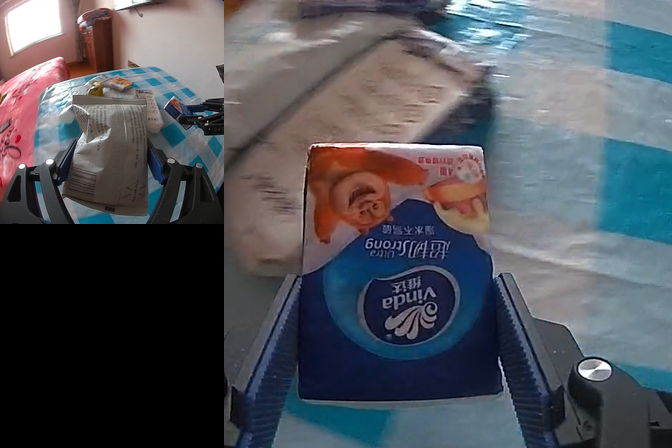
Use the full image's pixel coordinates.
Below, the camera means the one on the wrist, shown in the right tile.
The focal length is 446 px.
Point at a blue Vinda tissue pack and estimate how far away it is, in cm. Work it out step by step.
Location: (398, 274)
Endpoints: (301, 273), (494, 273)
Span in the image = 494 - 301 = 193 px
Actual span ≈ 5.1 cm
Distance = focal length × actual span / span in the image = 446 × 5.1 / 193 = 11.8 cm
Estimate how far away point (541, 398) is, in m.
0.071
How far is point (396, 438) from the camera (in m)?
0.138
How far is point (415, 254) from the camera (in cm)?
11.5
